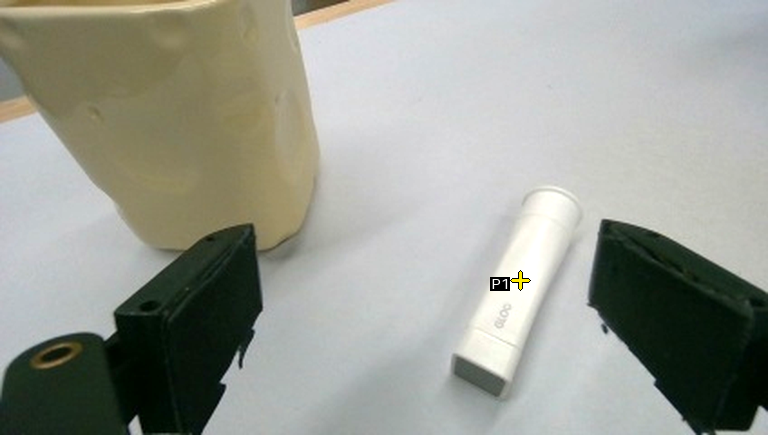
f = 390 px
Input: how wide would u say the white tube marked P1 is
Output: 0.7 inches.
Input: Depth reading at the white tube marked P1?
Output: 5.8 inches.
